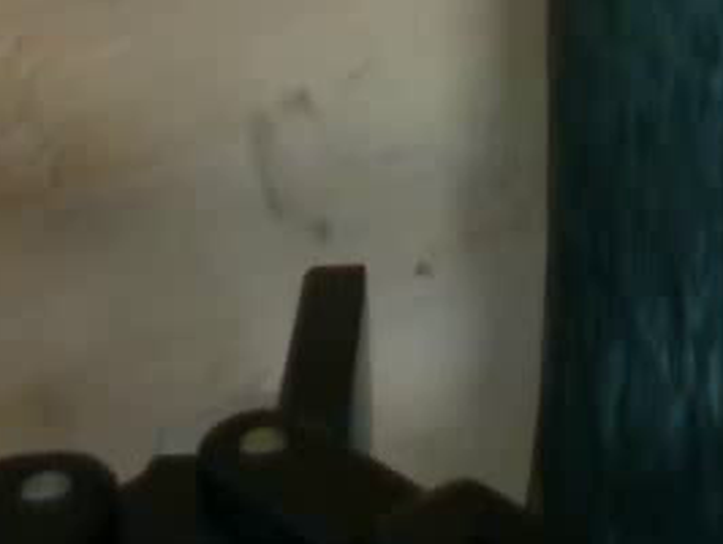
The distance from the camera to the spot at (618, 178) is 19.9 centimetres.
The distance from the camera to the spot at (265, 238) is 25.5 centimetres.
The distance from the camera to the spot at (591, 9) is 20.0 centimetres.
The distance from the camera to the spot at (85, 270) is 26.0 centimetres.
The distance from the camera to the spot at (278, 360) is 25.4 centimetres.
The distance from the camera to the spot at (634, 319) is 19.8 centimetres.
